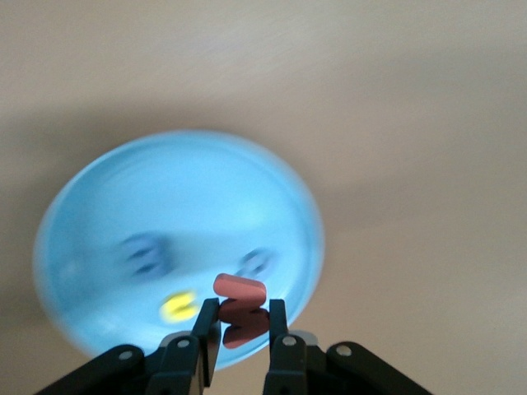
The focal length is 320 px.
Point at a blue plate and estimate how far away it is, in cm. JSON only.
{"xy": [179, 207], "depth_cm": 23.6}
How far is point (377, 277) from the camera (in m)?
0.297
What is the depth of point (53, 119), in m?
0.203
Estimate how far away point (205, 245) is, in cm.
24.9
